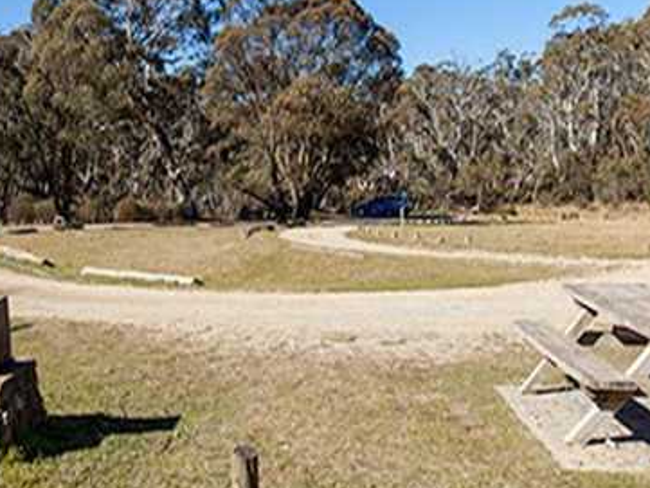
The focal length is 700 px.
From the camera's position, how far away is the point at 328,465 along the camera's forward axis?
511 centimetres

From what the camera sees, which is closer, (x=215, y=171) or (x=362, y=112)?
(x=362, y=112)

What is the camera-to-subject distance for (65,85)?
34660 millimetres

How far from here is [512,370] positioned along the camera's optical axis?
777 centimetres

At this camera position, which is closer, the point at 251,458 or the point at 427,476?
the point at 251,458

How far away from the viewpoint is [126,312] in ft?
37.2

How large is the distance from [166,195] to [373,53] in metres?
17.1

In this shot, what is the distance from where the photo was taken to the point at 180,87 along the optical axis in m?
39.6

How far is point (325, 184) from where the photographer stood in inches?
1622

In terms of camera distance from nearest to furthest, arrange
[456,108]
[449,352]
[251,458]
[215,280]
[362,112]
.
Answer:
[251,458] → [449,352] → [215,280] → [362,112] → [456,108]

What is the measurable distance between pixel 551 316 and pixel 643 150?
4401 cm

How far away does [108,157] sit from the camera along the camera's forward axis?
145 ft

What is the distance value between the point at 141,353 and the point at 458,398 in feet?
12.7

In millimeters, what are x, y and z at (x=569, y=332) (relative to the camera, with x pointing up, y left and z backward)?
(-896, -2380, -7365)

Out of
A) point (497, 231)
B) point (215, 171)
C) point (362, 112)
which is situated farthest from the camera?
point (215, 171)

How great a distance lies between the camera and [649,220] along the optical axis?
36.3 m

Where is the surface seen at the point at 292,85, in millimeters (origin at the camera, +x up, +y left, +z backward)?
(7784, 1821, -35225)

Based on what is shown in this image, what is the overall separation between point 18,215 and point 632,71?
43.7 meters

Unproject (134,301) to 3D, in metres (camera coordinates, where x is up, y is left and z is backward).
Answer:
(-1.06, 3.54, -12.47)

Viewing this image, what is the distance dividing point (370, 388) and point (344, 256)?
12.6 meters

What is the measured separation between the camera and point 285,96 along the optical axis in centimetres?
3446

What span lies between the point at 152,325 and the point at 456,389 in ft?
16.3

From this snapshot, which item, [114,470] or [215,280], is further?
[215,280]
